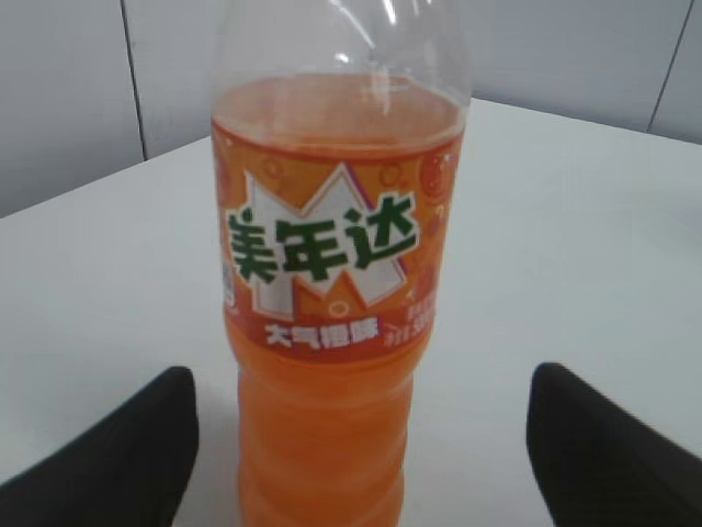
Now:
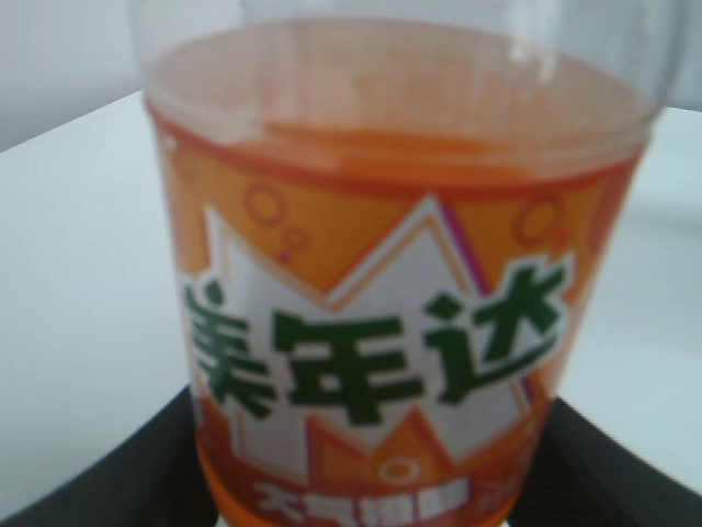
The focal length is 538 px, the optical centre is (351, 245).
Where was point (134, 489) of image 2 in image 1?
on the gripper
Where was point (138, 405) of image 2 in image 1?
hidden
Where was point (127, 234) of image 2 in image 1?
hidden
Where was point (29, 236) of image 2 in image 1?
[204, 216]
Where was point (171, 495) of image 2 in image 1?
on the gripper
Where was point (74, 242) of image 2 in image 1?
hidden
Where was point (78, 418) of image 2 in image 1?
hidden
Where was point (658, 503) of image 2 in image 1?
on the gripper
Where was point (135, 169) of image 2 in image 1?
hidden
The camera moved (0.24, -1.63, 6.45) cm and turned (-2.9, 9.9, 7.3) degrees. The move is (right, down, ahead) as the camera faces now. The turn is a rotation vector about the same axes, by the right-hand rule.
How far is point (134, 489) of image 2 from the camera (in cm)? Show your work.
In image 1: it moves with the camera, so can't triangulate
Depth by eye: about 7.4 cm
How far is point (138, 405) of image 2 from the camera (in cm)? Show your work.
In image 1: hidden, so can't triangulate
Depth by eye: about 20.3 cm
